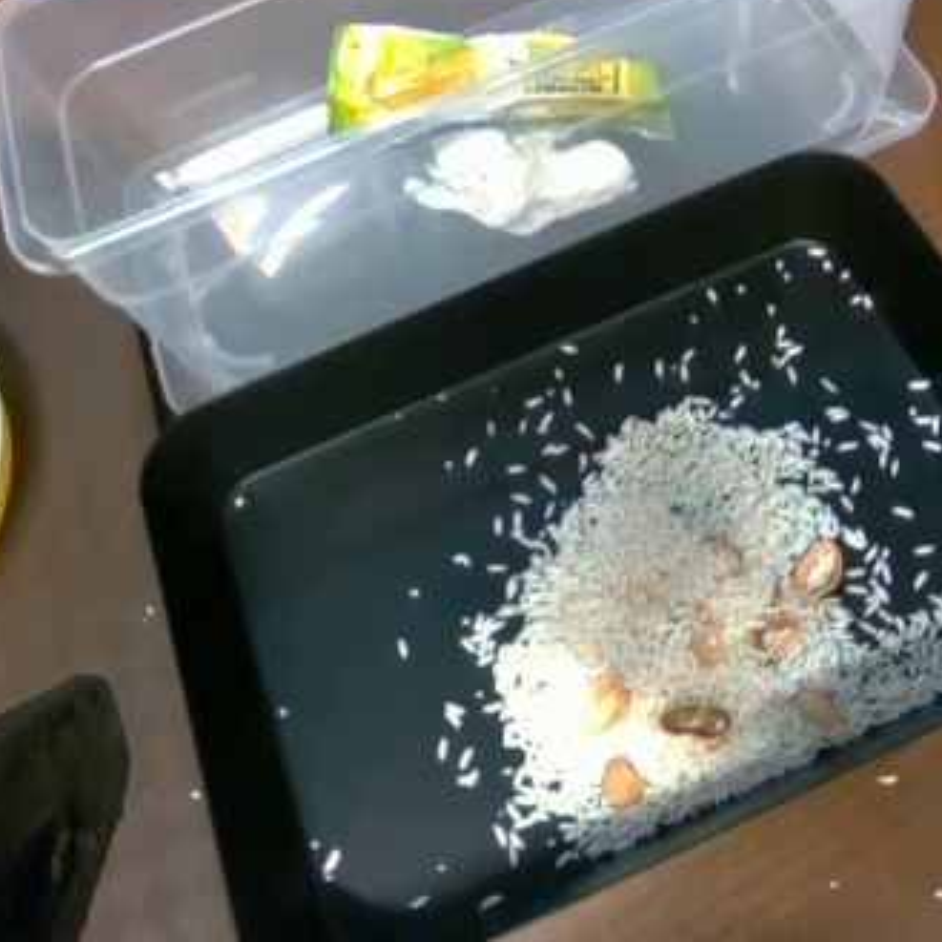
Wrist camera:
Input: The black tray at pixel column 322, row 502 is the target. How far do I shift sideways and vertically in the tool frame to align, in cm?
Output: left: 8.9 cm and down: 9.1 cm
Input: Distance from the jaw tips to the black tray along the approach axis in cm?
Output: approximately 21.5 cm
